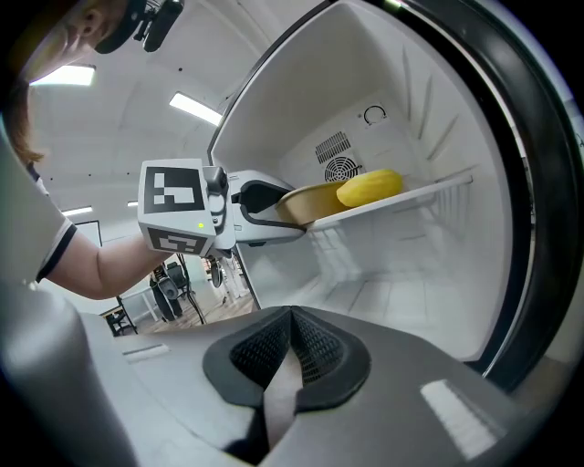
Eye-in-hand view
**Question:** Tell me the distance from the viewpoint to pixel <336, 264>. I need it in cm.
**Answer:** 38.9

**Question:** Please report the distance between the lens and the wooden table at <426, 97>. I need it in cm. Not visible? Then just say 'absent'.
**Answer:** absent

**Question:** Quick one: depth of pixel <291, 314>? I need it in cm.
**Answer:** 10.0

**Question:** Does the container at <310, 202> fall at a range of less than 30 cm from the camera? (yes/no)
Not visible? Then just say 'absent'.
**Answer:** Yes.

